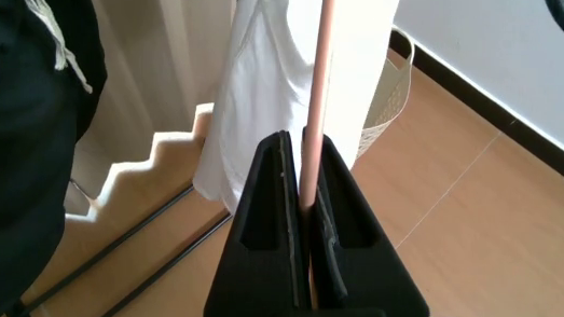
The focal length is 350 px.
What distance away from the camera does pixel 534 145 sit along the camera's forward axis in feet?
4.505

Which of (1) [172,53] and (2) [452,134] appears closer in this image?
(1) [172,53]

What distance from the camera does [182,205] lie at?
1.225m

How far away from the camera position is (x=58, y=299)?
1040mm

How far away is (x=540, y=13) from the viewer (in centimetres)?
116.0

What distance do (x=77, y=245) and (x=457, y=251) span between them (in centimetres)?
125.4

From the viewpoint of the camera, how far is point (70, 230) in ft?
3.723

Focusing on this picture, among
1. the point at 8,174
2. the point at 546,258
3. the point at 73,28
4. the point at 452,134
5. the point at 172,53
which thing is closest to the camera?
the point at 8,174

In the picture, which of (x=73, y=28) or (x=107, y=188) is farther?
(x=107, y=188)

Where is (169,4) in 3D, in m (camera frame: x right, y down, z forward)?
(-0.277, -0.380, 0.857)

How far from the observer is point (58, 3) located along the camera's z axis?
1.413ft

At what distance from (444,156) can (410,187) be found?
21.6 centimetres

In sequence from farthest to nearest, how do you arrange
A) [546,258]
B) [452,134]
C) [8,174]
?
1. [452,134]
2. [546,258]
3. [8,174]

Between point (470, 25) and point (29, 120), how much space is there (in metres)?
1.468

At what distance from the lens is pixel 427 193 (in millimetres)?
1288

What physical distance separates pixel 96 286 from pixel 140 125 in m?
0.527

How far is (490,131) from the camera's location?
1463 mm

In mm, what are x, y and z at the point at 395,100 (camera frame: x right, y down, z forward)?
(378, -193, 1192)

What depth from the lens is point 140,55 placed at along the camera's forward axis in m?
0.971

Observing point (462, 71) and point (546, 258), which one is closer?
point (546, 258)

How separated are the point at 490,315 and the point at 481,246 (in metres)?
0.218

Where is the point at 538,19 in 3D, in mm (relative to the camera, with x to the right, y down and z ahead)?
(840, -455, 1177)

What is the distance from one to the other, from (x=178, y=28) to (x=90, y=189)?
602 millimetres
